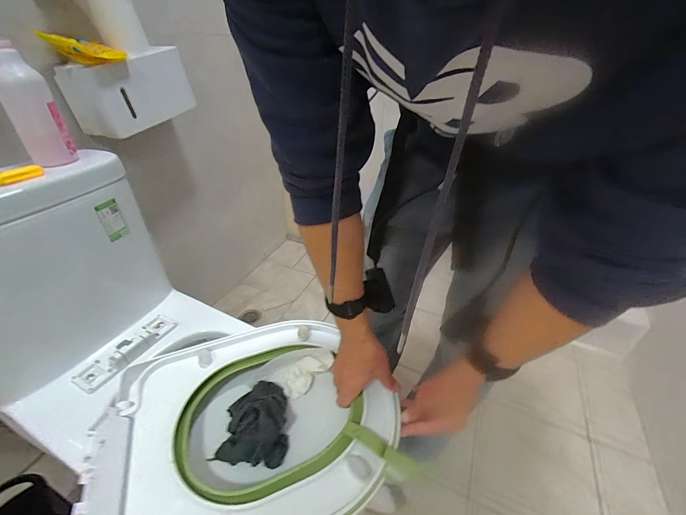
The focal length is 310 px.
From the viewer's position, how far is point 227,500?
1.340 feet

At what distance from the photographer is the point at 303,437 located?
0.50 metres

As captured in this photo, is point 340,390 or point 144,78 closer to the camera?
point 340,390

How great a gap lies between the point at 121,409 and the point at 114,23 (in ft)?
2.44

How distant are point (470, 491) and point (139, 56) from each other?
1268 millimetres

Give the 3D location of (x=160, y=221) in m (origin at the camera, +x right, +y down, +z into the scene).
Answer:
(-0.544, -0.108, 0.928)

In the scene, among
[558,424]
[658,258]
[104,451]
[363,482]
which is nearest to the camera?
[658,258]

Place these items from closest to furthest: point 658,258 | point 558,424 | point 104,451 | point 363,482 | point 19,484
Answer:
point 658,258 → point 363,482 → point 104,451 → point 19,484 → point 558,424

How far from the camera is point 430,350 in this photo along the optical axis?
1.04 metres

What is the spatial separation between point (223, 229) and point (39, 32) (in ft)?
2.41

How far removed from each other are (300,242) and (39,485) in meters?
1.14

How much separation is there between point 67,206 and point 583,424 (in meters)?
1.34

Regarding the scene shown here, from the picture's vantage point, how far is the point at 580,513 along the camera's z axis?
735mm

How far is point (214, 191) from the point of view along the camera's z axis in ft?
3.80

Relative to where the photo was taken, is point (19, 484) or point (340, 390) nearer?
point (340, 390)

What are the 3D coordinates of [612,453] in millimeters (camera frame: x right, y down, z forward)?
(728, 528, 838)

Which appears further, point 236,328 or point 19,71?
point 236,328

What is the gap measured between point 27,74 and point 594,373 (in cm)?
156.2

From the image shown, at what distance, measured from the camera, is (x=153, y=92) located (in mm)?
706

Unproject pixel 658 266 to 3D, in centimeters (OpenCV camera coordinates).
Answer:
(21.4, 0.6, 21.1)

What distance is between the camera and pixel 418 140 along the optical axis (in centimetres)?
46.7

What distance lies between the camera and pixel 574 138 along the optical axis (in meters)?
0.24

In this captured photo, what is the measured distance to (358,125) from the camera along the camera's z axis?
322 mm
